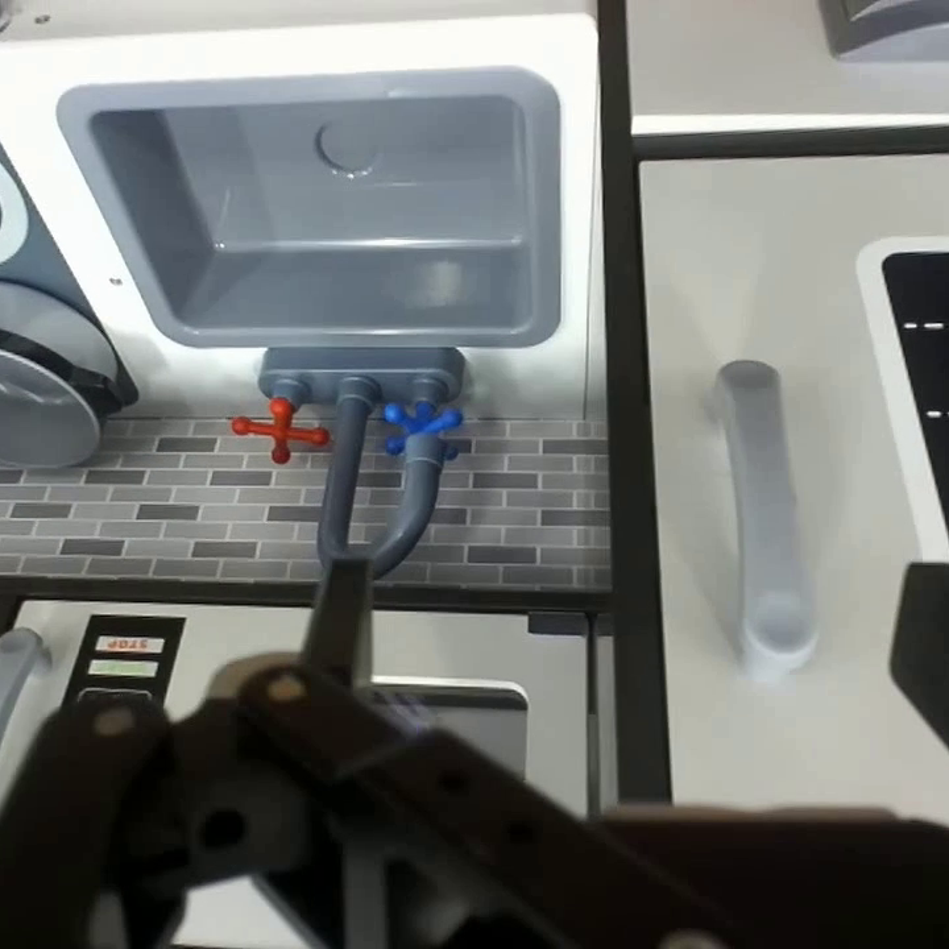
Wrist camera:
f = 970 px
* **the sink measured length:** 25.7 cm
* **direct distance the pot near (12,382)–the sink near (334,324):** 20.4 cm
